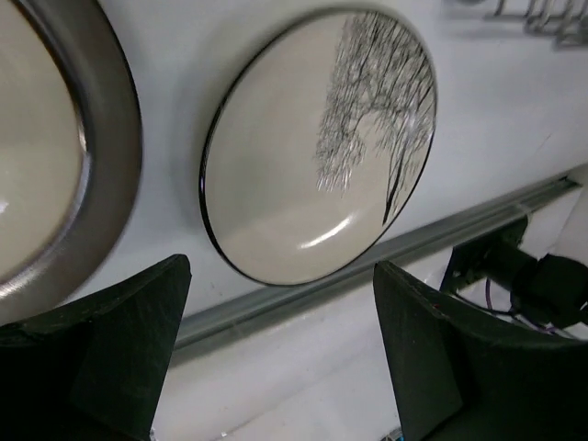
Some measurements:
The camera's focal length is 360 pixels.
If you want to line up with the grey branch-drawn plate @ (319, 141), is it a left or a right move?

right

How far does the TCP still need to travel forward to reach the level of the grey branch-drawn plate @ (319, 141) in cm? Just the number.

14.1

